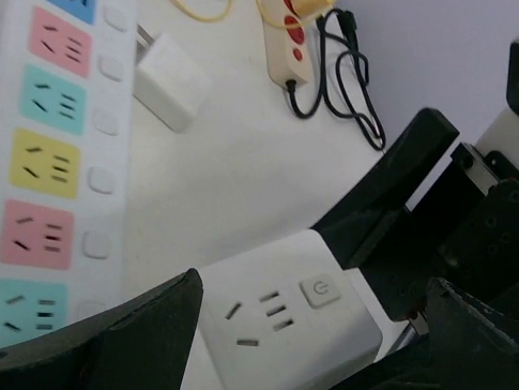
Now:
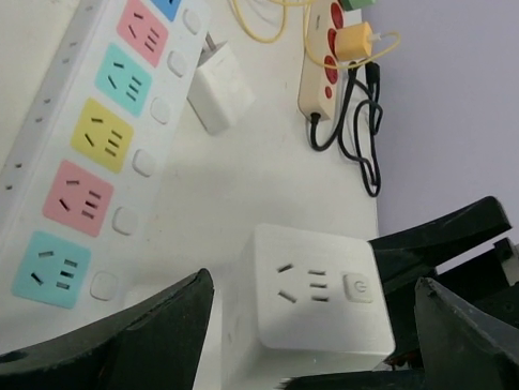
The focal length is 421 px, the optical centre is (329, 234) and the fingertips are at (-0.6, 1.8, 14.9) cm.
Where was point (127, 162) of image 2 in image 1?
[82, 184]
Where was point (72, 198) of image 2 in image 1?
[28, 237]
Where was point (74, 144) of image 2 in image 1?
[14, 180]
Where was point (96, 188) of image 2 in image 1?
[54, 219]
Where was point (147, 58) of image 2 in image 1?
[73, 70]
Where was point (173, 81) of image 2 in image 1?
[112, 87]
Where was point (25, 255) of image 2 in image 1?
out of view
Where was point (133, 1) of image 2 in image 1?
[39, 14]
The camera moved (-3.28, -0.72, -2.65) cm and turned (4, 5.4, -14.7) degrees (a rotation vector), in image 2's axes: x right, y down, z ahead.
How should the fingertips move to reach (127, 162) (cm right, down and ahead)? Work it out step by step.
Match in image 1: (82, 184)
Lens distortion: small
Corrected for the turn = (82, 184) rotated by (-4, -5.4, 14.7) degrees = (48, 142)
Shift in x = 48 - 127 = -79 px
Pixels from centre = 48 - 329 = -281 px
Depth = (focal length * move right - pixels from centre * move ahead) / shift = (421 * (-3.28) - (-281) * (-2.65)) / (-79) = (-1380.88 - 744.65) / (-79) = -2125.53 / (-79) = 26.9 cm
Right of the camera = (x - centre x) * depth / focal length = (127 - 329) * 26.9 / 421 = -12.9 cm
Down from the camera = (y - centre y) * depth / focal length = (162 - 234) * 26.9 / 421 = -4.6 cm
From the fingertips = (right, down, depth) - fingertips = (-12.9, -4.6, 26.9) - (-0.6, 1.8, 14.9) = (-12.3, -6.4, 12.0) cm
If I closed now, would that point be between the fingertips? no
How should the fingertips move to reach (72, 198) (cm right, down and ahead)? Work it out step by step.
Match in image 1: (28, 237)
Lens distortion: small
Corrected for the turn = (28, 237) rotated by (-4, -5.4, 14.7) degrees = (-29, 180)
Shift in x = -29 - 72 = -101 px
Pixels from centre = -29 - 329 = -358 px
Depth = (focal length * move right - pixels from centre * move ahead) / shift = (421 * (-3.28) - (-358) * (-2.65)) / (-101) = (-1380.88 - 948.7) / (-101) = -2329.58 / (-101) = 23.1 cm
Right of the camera ~ -14.3 cm
Down from the camera ~ -2.0 cm
From the fingertips = (right, down, depth) - fingertips = (-14.3, -2.0, 23.1) - (-0.6, 1.8, 14.9) = (-13.7, -3.8, 8.2) cm
If I closed now, would that point be between the fingertips? no
